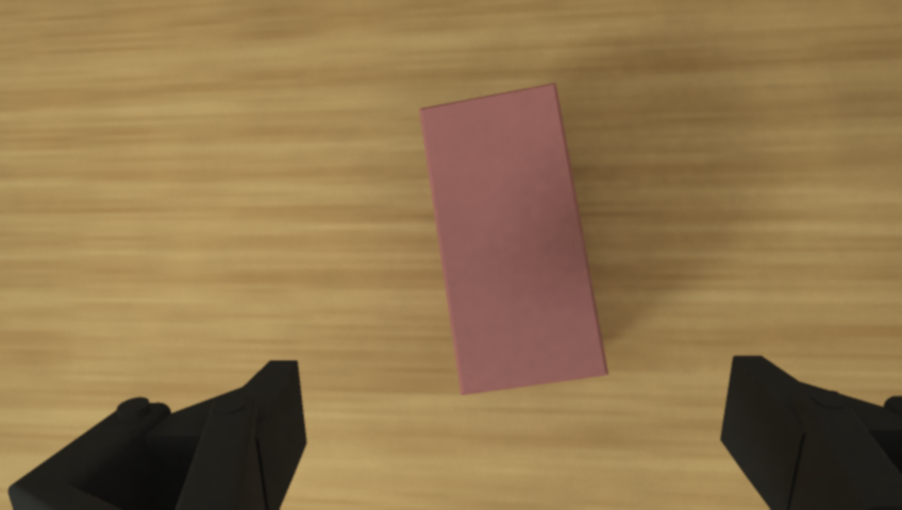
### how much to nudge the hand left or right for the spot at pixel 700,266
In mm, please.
Best guess: 77 mm to the right.

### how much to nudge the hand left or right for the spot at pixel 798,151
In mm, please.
Best guess: 112 mm to the right.

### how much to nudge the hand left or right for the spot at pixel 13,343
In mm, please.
Best guess: 193 mm to the left.

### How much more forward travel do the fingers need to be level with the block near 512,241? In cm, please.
Looks like 5.5 cm.

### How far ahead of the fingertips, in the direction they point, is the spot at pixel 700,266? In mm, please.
Approximately 101 mm.

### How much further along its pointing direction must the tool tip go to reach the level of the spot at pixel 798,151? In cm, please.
That'd be 11.5 cm.

